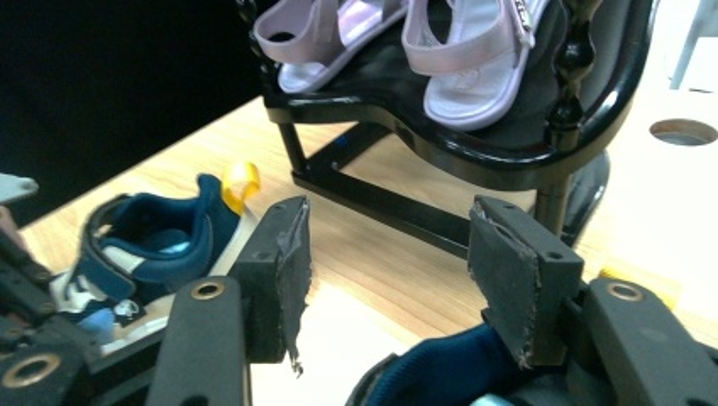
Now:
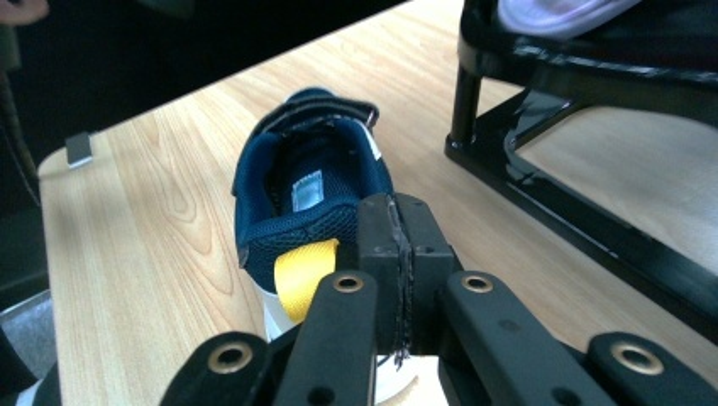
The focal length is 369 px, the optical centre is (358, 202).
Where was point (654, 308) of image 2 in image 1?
[414, 239]
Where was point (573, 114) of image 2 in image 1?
[380, 138]
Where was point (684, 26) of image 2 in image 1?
[363, 75]
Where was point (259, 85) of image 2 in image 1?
[163, 167]
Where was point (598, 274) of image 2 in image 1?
[384, 229]
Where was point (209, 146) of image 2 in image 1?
hidden
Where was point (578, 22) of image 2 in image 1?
[314, 82]
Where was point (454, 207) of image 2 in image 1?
hidden
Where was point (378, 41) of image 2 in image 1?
[254, 119]
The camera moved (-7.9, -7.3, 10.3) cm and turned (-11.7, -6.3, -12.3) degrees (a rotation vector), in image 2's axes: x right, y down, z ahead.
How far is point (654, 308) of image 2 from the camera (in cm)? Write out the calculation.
Match in image 1: (414, 239)
Lens distortion: small
With the camera's turn undone = (414, 239) rotated by (11.7, 6.3, 12.3) degrees = (455, 180)
Shift in x = 455 - 654 = -199 px
Pixels from centre = 455 - 358 = 97 px
Depth = (focal length × move right - pixels from centre × move ahead) / shift = (369 × (-7.9) - 97 × 10.3) / (-199) = (-2915.1 - 999.1) / (-199) = -3914.2 / (-199) = 19.7 cm
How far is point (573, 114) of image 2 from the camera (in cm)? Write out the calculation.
Match in image 1: (380, 138)
Lens distortion: small
With the camera's turn undone = (380, 138) rotated by (11.7, 6.3, 12.3) degrees = (446, 67)
Shift in x = 446 - 573 = -127 px
Pixels from centre = 446 - 358 = 88 px
Depth = (focal length × move right - pixels from centre × move ahead) / shift = (369 × (-7.9) - 88 × 10.3) / (-127) = (-2915.1 - 906.4) / (-127) = -3821.5 / (-127) = 30.1 cm
